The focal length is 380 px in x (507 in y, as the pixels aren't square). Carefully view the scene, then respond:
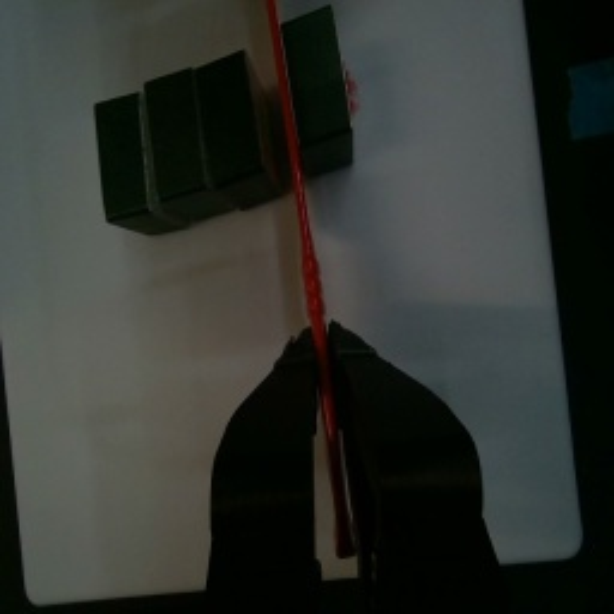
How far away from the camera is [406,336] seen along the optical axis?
0.546 feet

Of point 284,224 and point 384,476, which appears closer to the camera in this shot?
point 384,476

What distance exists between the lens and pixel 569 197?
15.6 centimetres

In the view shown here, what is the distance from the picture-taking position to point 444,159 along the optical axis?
162 millimetres

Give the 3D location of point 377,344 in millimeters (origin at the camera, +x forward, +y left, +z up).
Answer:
(168, -31, -12)

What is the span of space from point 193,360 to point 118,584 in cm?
9.5

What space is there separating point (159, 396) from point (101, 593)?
0.272 ft

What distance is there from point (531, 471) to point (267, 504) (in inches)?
5.54

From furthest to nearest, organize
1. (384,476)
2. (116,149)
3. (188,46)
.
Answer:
(188,46) > (116,149) > (384,476)

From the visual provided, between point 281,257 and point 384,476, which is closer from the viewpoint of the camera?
point 384,476

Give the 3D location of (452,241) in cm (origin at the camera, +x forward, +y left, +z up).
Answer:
(16.3, -6.2, 2.2)

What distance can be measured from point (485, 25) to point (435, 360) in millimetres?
109

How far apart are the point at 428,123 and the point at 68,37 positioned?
0.569ft

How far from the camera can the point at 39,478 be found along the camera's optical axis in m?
0.19

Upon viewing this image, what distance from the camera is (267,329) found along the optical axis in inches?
6.83

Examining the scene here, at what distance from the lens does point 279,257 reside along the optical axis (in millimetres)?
172

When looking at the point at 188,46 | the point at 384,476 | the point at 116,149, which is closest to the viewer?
the point at 384,476

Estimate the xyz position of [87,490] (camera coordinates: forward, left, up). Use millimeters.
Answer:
(187, 112, -69)

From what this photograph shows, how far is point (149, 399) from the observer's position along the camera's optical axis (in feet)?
0.59

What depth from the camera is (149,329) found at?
0.591 ft

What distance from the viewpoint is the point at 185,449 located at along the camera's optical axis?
18.0cm

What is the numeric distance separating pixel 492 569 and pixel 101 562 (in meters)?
0.19
